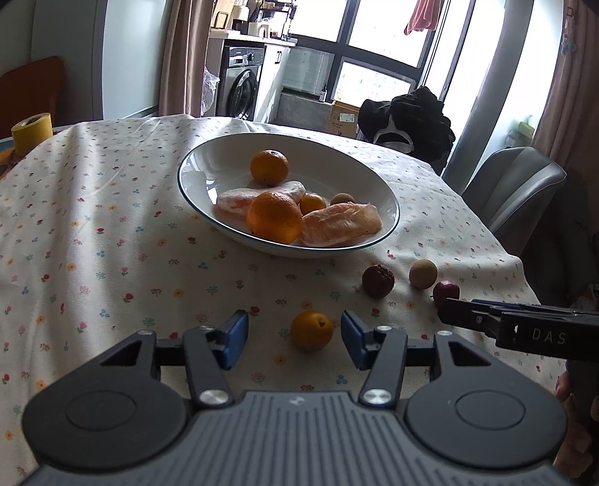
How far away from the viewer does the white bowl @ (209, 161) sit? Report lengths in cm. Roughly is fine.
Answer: 26
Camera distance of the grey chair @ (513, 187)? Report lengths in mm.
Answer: 825
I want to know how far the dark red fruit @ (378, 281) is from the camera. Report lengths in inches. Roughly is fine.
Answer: 8
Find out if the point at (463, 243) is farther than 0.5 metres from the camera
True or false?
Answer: false
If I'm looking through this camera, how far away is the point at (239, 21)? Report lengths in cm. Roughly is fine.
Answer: 152
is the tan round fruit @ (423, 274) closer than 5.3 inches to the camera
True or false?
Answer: false
